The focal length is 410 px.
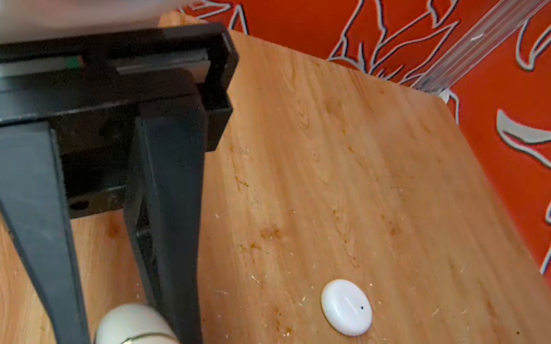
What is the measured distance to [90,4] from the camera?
6.4 cm

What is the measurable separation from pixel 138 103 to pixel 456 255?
0.562 m

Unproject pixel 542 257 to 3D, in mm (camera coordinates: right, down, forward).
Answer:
(356, 114, 719)

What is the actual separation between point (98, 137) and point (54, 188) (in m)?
0.024

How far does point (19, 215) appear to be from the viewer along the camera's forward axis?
90 mm

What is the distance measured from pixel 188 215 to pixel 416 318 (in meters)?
0.435

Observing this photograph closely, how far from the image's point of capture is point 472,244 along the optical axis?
25.05 inches

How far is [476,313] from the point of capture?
21.83 inches

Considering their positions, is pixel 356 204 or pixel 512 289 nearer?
pixel 356 204

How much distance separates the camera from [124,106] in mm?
108

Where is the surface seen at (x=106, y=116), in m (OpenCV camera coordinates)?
(-0.047, -0.015, 0.108)

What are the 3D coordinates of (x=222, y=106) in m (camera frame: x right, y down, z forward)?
(-0.020, -0.022, 0.147)

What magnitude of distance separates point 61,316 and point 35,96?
0.054 metres

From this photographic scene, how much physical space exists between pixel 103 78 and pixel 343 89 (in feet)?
2.011

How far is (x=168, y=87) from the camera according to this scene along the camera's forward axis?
11.5 cm

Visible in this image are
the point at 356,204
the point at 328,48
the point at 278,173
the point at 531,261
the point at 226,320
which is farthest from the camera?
the point at 328,48

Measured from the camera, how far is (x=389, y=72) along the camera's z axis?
0.874 meters

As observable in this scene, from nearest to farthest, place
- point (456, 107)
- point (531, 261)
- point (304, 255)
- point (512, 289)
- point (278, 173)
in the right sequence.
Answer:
point (304, 255), point (278, 173), point (512, 289), point (531, 261), point (456, 107)

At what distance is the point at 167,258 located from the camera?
107 millimetres

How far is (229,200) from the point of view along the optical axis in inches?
17.17

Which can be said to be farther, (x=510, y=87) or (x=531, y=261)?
(x=510, y=87)

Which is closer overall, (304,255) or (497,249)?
(304,255)

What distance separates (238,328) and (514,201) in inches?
22.01
